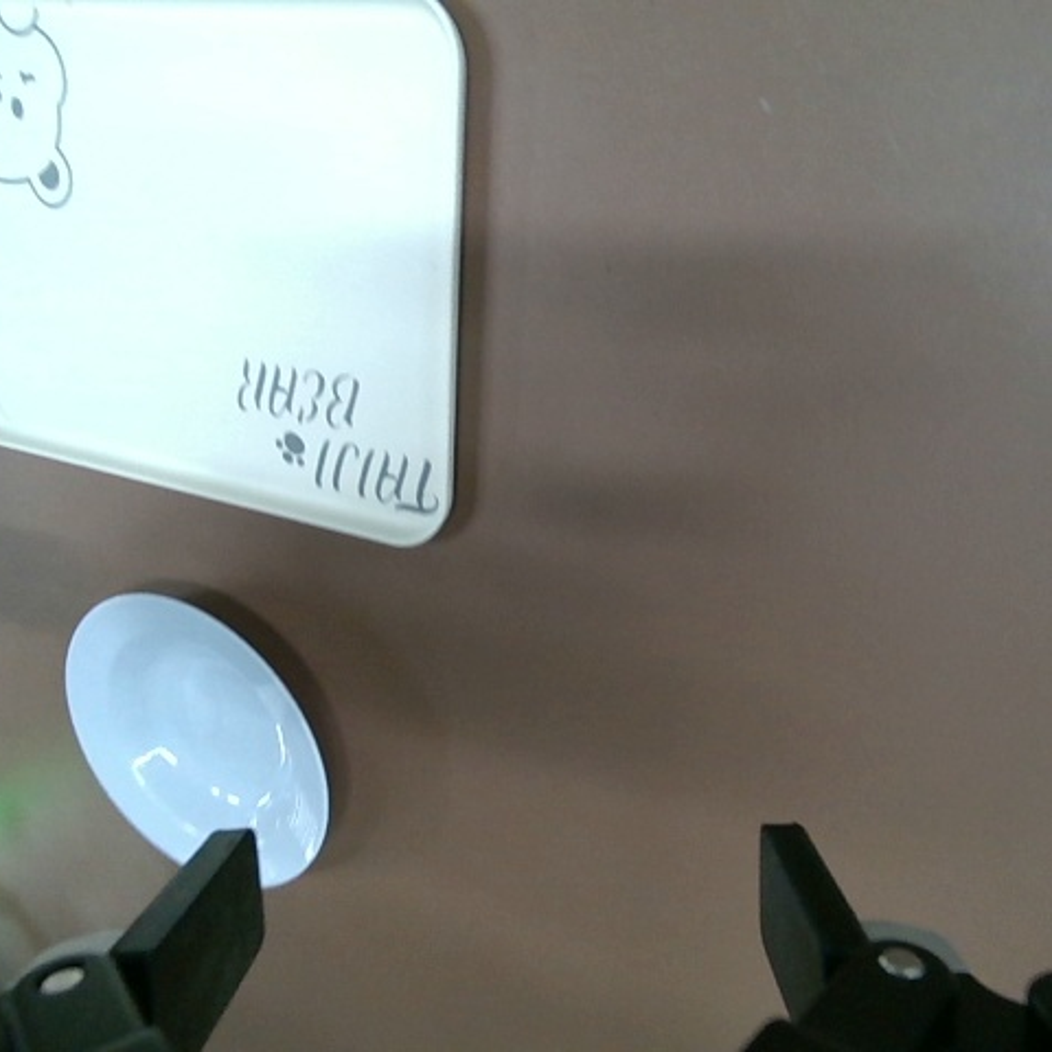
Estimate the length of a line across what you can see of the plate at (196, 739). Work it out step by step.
Real size ≈ 21.7 cm
Edge pixels: (97, 608), (297, 875)
Size in pixels = √((297 - 97)² + (875 - 608)²) = 334 px
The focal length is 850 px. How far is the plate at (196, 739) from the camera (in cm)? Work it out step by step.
Distance = focal length × real size / size in pixels = 850 × 21.7 / 334 = 55.2 cm
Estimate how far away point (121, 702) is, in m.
0.58
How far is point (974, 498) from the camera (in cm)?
35.0
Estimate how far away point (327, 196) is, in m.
0.42
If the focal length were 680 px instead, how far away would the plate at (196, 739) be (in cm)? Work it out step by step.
Distance = focal length × real size / size in pixels = 680 × 21.7 / 334 = 44.2 cm
